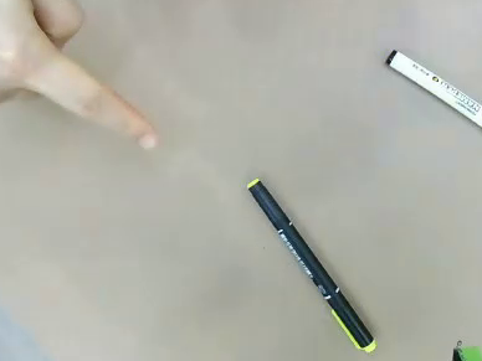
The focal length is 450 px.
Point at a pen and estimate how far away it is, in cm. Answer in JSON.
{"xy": [345, 316], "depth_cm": 28.2}
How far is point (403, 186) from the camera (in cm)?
27.0
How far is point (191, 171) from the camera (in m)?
0.281
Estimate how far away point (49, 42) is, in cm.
15.4
